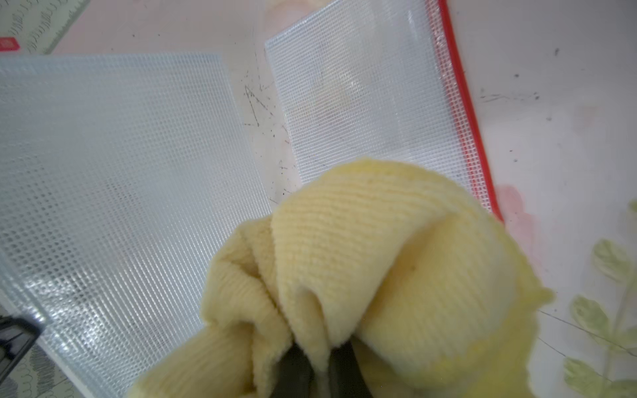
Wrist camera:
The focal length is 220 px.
Query: So how far away from us is point (x=455, y=32) in this picture (centimetres)?
Result: 19.1 centimeters
Query: Can you tell me which is farther away, point (x=410, y=133) or point (x=333, y=174)?
Result: Point (x=410, y=133)
Query: Depth estimate for point (x=422, y=23), please. In centimetres, please.
Result: 20.0 centimeters
Query: Could you check if point (x=273, y=221) is closer to the camera than 4 centimeters? Reply YES or NO.
Result: NO
Query: Tell me the distance from the camera to point (x=358, y=50). In centimetres, please.
Result: 22.3 centimeters
Query: What is the depth value of point (x=506, y=98) (centimetres)?
Result: 18.3 centimeters
